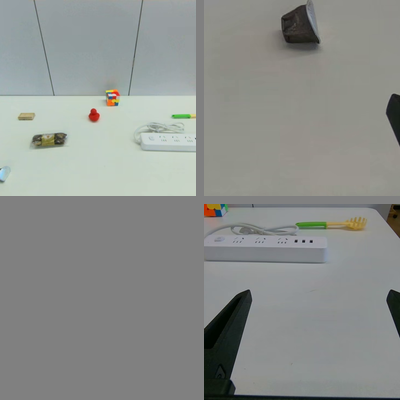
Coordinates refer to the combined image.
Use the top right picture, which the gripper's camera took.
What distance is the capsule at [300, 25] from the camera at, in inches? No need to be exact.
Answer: 10
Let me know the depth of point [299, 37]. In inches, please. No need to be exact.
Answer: 10
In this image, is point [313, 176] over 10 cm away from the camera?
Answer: Yes
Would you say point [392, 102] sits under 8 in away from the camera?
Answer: Yes
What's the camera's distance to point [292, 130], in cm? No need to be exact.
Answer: 22
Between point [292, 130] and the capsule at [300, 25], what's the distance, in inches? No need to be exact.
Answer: 3
